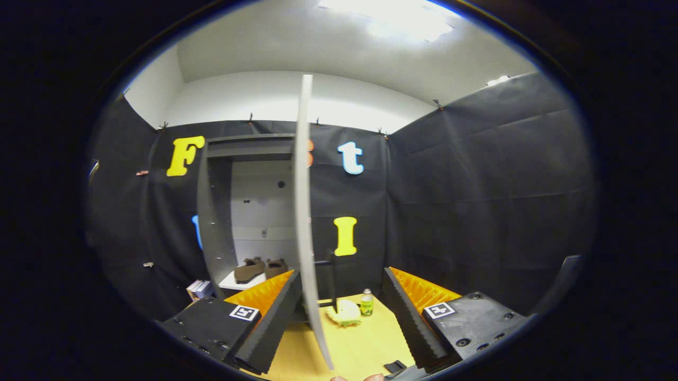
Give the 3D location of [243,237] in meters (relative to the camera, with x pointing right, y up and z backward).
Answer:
(-0.504, -0.234, -0.750)

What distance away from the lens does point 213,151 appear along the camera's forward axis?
0.47 metres

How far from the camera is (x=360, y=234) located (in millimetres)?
1359

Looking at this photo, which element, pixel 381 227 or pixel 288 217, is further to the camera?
pixel 381 227

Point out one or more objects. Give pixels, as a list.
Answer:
- tabletop (365,344)

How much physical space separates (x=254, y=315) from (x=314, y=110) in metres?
1.58

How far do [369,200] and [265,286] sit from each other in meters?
1.32

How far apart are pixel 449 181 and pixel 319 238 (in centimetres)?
97.5

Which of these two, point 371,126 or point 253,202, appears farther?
point 371,126

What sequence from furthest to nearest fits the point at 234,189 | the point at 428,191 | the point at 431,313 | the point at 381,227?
the point at 381,227 > the point at 428,191 > the point at 234,189 > the point at 431,313

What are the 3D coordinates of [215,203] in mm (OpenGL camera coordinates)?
(-531, -29, -581)

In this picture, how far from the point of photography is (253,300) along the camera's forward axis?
8.5cm

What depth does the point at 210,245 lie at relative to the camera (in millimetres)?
490

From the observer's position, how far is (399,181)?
1.34 metres

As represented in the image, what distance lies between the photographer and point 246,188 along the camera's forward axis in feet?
2.54

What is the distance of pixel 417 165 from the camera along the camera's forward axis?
1.14 metres

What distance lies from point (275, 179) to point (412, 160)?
94.6 centimetres

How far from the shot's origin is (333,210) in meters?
1.28
